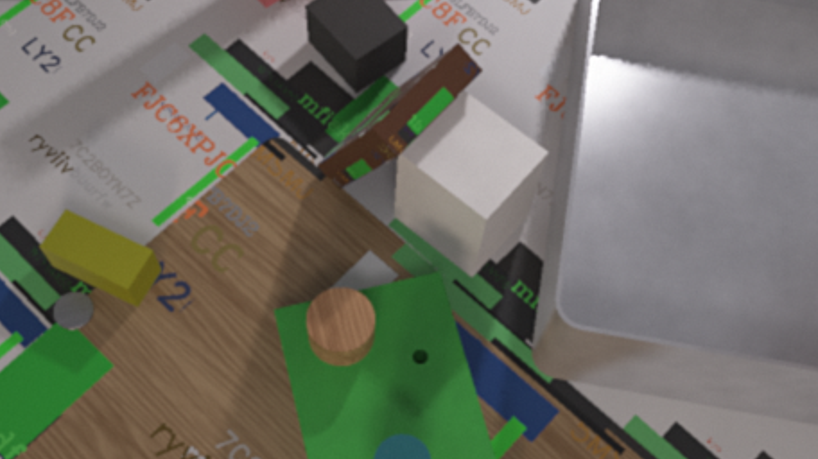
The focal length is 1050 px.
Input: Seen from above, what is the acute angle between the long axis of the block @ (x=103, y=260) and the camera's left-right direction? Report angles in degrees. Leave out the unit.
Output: 26
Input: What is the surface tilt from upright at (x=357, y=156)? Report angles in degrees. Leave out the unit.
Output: 0
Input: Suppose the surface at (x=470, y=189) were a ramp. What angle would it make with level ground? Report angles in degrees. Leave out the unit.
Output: 0
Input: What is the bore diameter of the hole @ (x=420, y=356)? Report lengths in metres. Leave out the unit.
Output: 0.008
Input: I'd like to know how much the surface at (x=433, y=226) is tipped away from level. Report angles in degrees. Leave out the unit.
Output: 90
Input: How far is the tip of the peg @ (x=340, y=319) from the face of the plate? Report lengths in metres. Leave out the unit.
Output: 0.023
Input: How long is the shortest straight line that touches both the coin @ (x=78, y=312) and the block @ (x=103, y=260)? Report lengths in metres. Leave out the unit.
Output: 0.007
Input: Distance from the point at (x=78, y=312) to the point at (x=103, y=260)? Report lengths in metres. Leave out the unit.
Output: 0.036
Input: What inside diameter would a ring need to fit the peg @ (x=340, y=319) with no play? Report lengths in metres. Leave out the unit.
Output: 0.034
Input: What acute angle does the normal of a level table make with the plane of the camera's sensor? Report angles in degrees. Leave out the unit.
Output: 65
